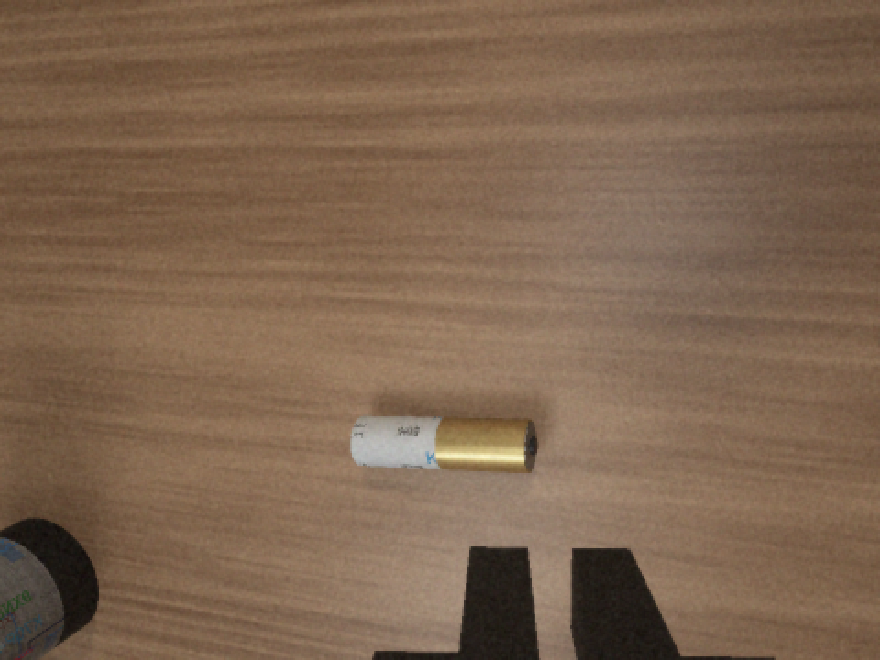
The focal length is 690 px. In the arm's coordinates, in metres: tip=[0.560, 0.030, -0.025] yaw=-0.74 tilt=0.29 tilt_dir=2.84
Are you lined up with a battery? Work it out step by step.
Battery: at (446, 442)
Spot straight below the gripper: (588, 476)
Offset right in the picture ≈ -0.036 m
Offset up in the picture ≈ 0.012 m
Picture right, in the arm's axes = (cos(yaw), sin(yaw)) = (cos(-0.74), sin(-0.74)) = (0.738, -0.674)
Picture up, in the arm's axes = (-sin(yaw), cos(yaw)) = (0.674, 0.738)
Move = offset right · picture right + offset up · picture up = -0.036 · (0.738, -0.674) + 0.012 · (0.674, 0.738) = (-0.018, 0.033) m
Goal = tip + move = (0.560, 0.030) + (-0.018, 0.033) = (0.542, 0.063) m
Length of the move = √((-0.018)² + 0.033²) = 0.038 m
Lined up (within 0.02 m)? 0.038 ≥ 0.02, so no
